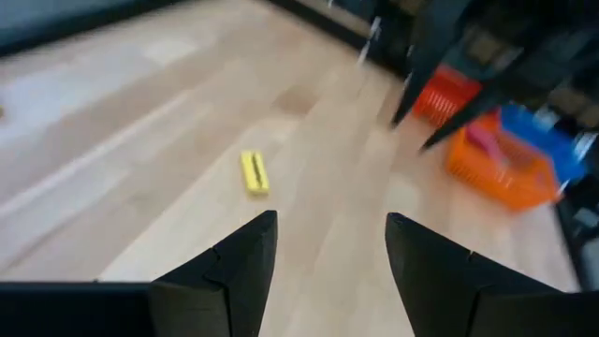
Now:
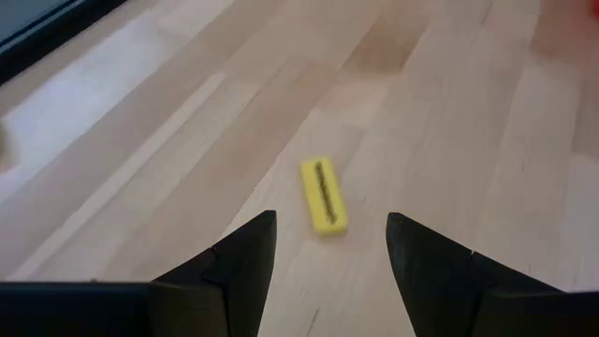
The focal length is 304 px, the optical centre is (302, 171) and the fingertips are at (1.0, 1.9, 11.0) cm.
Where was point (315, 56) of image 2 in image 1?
[253, 96]
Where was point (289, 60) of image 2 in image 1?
[236, 95]
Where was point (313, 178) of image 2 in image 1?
[249, 160]
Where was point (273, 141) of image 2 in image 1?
[223, 139]
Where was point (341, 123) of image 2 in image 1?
[267, 137]
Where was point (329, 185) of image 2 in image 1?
[259, 165]
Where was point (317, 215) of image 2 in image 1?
[250, 179]
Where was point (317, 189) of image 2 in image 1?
[251, 166]
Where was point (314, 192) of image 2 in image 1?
[249, 167]
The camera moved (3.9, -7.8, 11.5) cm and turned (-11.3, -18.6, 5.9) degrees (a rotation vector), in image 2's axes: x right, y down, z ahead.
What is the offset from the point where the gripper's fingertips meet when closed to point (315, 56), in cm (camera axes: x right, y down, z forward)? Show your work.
In image 1: (253, 96)
Lens distortion: small
Without the rotation = (253, 96) rotated by (11.3, 18.6, -5.9) degrees = (341, 29)
Shift in y = 29 - 56 = -27 px
Pixels from centre = 29 - 171 = -142 px
Depth = (focal length · move down - pixels from centre · move ahead) / shift = (304 · (-7.8) - (-142) · 11.5) / (-27) = (-2371.2 - (-1633)) / (-27) = -738.2 / (-27) = 27.3 cm
Right of the camera = (x - centre x) · depth / focal length = (315 - 302) · 27.3 / 304 = 1.2 cm
Down from the camera = (y - centre y) · depth / focal length = (56 - 171) · 27.3 / 304 = -10.3 cm
Offset = (right, down, depth) - fingertips = (1.2, -10.3, 27.3) - (1.0, 1.9, 11.0) = (0.2, -12.2, 16.3) cm
Between the fingers? no
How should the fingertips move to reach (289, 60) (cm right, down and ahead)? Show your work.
In image 1: (236, 95)
Lens distortion: small
Without the rotation = (236, 95) rotated by (11.3, 18.6, -5.9) degrees = (324, 32)
Shift in x = 324 - 289 = 35 px
Pixels from centre = 324 - 302 = 22 px
Depth = (focal length · move right - pixels from centre · move ahead) / shift = (304 · 3.9 - 22 · 11.5) / 35 = (1185.6 - 253) / 35 = 932.6 / 35 = 26.6 cm
Right of the camera = (x - centre x) · depth / focal length = (289 - 302) · 26.6 / 304 = -1.1 cm
Down from the camera = (y - centre y) · depth / focal length = (60 - 171) · 26.6 / 304 = -9.7 cm
Offset = (right, down, depth) - fingertips = (-1.1, -9.7, 26.6) - (1.0, 1.9, 11.0) = (-2.1, -11.6, 15.6) cm
Between the fingers? no
